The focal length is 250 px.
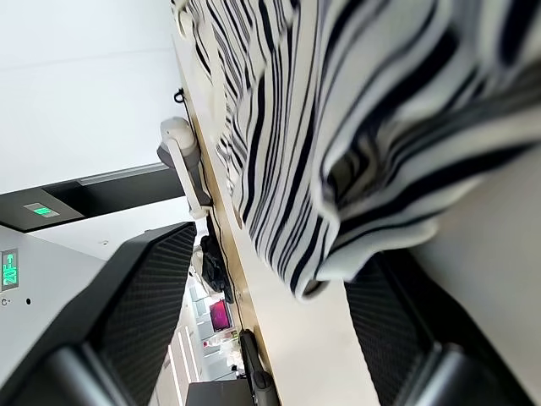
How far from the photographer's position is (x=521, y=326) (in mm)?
63

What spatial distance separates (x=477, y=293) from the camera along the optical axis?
0.069 m

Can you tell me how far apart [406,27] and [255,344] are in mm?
580

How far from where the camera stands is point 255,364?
49.0 centimetres

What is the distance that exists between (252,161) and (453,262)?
0.086 m

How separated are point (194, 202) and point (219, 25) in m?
0.586

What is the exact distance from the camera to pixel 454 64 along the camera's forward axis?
0.169 feet

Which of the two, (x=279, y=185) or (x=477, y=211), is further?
(x=279, y=185)

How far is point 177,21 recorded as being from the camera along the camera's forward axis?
245 millimetres

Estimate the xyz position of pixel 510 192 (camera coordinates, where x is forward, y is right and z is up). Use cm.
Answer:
(5.8, 5.4, 0.5)

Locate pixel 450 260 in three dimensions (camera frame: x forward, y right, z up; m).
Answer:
(0.072, 0.051, -0.012)

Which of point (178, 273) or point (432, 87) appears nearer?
point (432, 87)

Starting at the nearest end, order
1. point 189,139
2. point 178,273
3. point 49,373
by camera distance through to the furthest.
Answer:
point 49,373, point 178,273, point 189,139

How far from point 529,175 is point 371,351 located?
5.8cm

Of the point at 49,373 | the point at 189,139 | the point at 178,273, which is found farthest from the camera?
the point at 189,139

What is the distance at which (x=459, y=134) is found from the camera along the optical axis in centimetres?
5.5

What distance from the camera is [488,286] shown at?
0.067 m

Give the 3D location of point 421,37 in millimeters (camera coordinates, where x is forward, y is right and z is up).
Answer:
(52, 31, 36)

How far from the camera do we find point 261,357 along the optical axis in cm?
50.3

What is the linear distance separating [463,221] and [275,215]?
0.061 metres

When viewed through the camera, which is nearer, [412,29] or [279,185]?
[412,29]

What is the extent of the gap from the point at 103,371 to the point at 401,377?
0.067m

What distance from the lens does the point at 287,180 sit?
93mm
